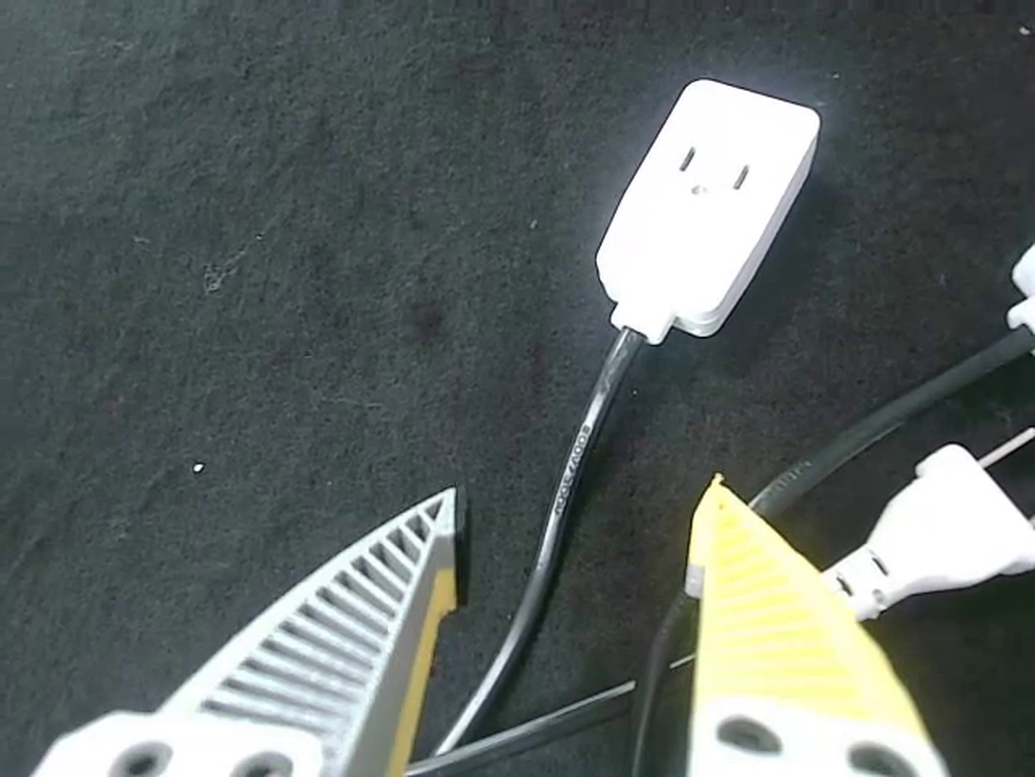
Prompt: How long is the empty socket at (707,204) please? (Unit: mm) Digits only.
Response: 55

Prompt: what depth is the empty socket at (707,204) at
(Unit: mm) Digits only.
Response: 150

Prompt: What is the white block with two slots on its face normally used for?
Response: Plugging in electrical devices

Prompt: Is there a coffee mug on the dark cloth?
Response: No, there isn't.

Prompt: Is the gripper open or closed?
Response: Open

